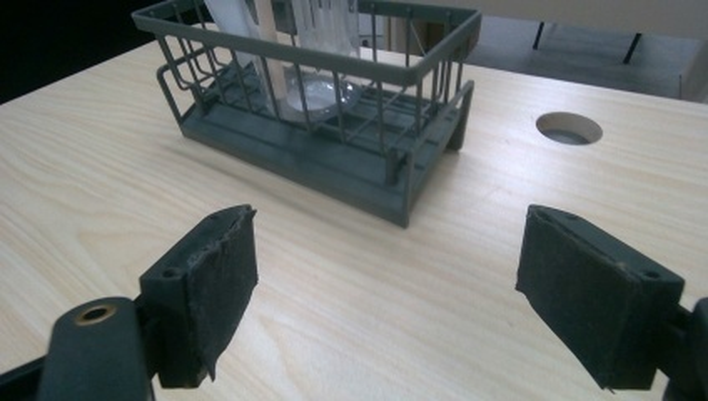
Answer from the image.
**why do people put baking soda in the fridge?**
It helps absorb unwanted odors.

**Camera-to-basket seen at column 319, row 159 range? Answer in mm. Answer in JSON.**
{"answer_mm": 264}

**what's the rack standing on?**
It's standing on a light wood-look tabletop.

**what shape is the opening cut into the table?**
The opening is round.

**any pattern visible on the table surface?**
Yes, it has a pale wood grain pattern.

